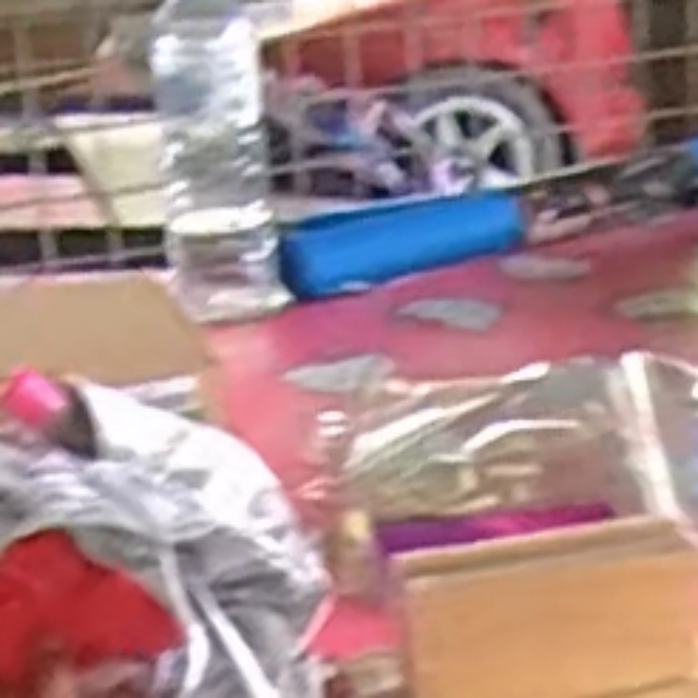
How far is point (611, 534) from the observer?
666 millimetres

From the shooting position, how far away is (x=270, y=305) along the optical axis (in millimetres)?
1206

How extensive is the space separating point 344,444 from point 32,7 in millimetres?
517

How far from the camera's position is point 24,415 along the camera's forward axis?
2.346ft

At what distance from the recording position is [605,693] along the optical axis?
665 millimetres

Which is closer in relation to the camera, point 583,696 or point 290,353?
point 583,696

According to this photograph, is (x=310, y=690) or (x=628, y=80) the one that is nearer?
(x=310, y=690)

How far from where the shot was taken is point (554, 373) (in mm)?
1032

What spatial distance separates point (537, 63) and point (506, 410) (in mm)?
597

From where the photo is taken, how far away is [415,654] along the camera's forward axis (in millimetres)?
649

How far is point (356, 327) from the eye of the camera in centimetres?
121.6

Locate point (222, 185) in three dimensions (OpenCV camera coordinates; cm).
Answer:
(-9.5, -12.2, 118.9)

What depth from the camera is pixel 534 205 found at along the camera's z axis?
1311 millimetres

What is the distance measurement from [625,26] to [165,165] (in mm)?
536

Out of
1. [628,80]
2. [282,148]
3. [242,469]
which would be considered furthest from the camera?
[628,80]

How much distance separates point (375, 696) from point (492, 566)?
3.28 inches

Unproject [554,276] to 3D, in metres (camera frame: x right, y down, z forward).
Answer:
(0.164, -0.058, 1.271)

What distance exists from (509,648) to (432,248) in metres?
0.653

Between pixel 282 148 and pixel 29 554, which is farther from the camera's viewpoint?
pixel 282 148

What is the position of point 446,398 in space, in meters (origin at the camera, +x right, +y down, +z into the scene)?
(0.062, 0.031, 1.007)

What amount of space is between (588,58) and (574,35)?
28 millimetres

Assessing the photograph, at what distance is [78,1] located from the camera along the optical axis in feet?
4.270

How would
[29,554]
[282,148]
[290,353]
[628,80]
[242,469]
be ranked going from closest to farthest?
[29,554], [242,469], [290,353], [282,148], [628,80]
